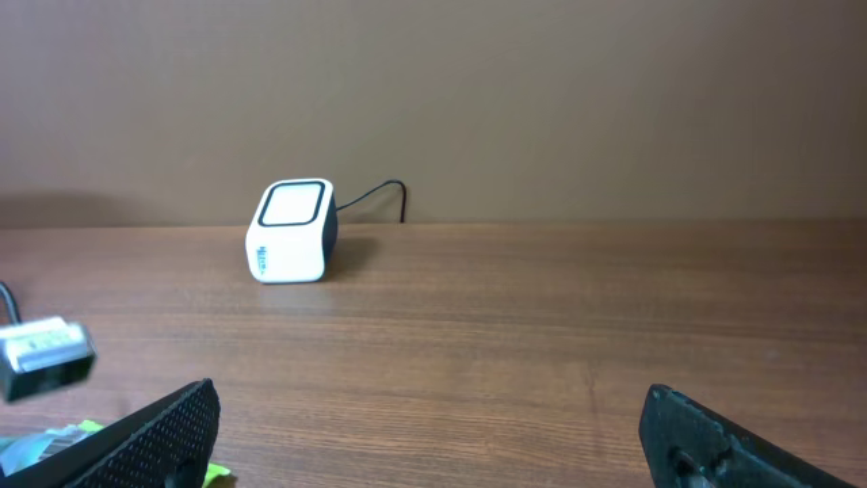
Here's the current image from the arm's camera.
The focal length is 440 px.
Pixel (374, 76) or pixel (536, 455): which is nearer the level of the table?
pixel (536, 455)
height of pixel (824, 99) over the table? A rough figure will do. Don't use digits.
fifteen centimetres
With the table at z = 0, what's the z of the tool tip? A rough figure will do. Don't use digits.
eighteen centimetres
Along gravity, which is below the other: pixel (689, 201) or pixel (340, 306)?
pixel (340, 306)
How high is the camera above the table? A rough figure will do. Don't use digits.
twenty-six centimetres
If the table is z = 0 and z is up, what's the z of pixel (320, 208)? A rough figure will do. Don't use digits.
seven centimetres
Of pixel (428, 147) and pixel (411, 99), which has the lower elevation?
pixel (428, 147)
